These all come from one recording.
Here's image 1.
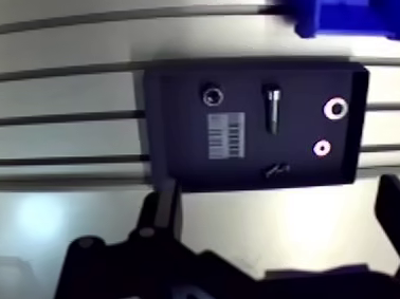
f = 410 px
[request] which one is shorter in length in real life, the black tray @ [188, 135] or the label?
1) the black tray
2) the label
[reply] 2
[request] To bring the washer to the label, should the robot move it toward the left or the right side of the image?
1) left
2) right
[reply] 1
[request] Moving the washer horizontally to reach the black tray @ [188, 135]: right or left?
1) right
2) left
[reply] 2
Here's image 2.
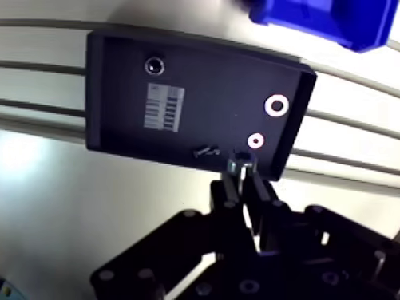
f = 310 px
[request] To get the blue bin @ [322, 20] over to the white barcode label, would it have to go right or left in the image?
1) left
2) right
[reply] 1
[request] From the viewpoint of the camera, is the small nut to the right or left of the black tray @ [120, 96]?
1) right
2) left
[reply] 1
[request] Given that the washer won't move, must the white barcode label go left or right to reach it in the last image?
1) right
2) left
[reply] 1
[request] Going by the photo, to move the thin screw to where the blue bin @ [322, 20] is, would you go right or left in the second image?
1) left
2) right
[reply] 2
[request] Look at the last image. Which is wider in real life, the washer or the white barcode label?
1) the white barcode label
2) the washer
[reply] 1
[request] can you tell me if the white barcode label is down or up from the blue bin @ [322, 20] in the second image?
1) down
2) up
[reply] 1
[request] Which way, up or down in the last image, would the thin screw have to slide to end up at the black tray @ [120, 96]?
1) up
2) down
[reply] 1
